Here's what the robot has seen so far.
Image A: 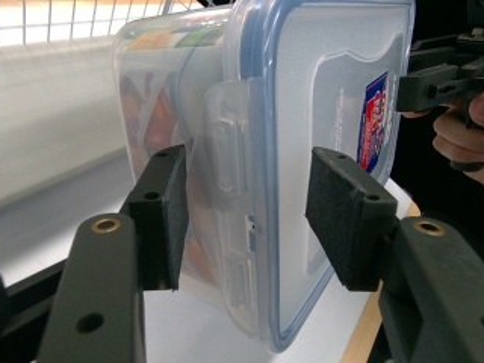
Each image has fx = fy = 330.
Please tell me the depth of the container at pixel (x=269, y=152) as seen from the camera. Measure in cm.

10.4 centimeters

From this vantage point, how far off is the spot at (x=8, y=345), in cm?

5.9 centimeters

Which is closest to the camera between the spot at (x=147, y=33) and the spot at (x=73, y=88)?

the spot at (x=147, y=33)

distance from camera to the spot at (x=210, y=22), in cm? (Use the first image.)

11.3 centimeters

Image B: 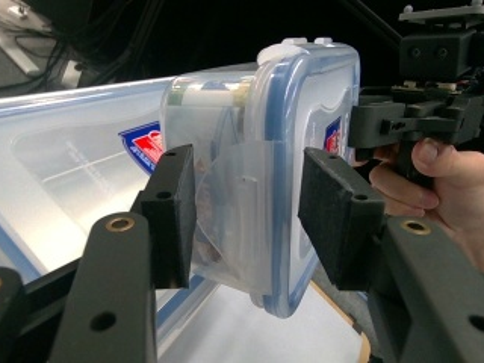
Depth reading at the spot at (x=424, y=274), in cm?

6.1 centimeters

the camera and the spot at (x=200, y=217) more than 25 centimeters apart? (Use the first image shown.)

no

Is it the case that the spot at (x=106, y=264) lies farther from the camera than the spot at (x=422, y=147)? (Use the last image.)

no

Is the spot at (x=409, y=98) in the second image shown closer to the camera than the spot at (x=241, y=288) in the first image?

no

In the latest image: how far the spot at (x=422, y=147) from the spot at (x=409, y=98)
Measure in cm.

4.6 centimeters

